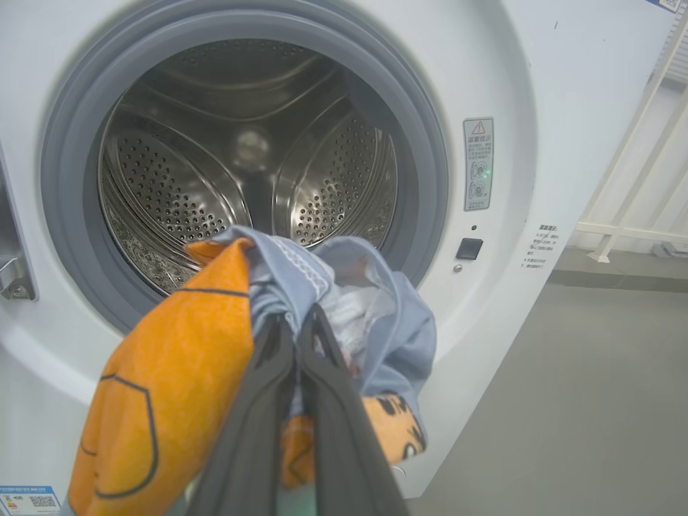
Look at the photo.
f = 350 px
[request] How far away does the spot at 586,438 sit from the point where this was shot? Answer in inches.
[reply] 30.1 in
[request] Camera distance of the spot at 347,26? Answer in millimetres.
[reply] 229 mm
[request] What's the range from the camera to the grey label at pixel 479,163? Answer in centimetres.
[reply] 31.4 cm
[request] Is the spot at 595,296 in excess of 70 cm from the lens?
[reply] yes
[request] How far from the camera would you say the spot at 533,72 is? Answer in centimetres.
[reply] 26.6 cm
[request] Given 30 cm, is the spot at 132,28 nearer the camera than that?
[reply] yes
